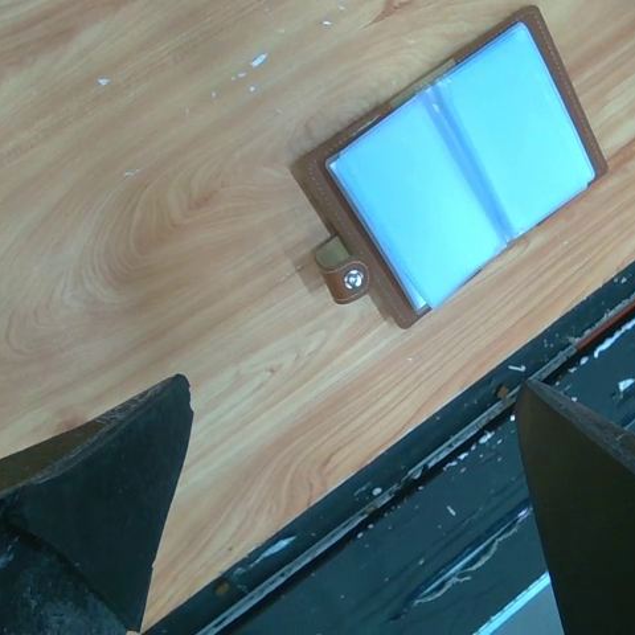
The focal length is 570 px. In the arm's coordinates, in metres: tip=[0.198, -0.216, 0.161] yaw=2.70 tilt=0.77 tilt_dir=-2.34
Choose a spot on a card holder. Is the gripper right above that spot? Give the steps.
Card holder: at (451, 166)
Where the gripper would land: (264, 308)
Offset right in the picture: about 0.096 m
Offset up in the picture: about 0.073 m
Picture right, in the arm's axes = (cos(yaw), sin(yaw)) = (cos(2.70), sin(2.70)) = (-0.904, 0.427)
Picture up, in the arm's axes = (-sin(yaw), cos(yaw)) = (-0.427, -0.904)
Move = offset right * picture right + offset up * picture up = 0.096 * (-0.904, 0.427) + 0.073 * (-0.427, -0.904) = (-0.118, -0.025) m
Goal = tip + move = (0.198, -0.216) + (-0.118, -0.025) = (0.080, -0.241) m
Length of the move = sqrt((-0.118)^2 + (-0.025)^2) = 0.121 m
Lined up (within 0.02 m)? 0.121 >= 0.02, so no
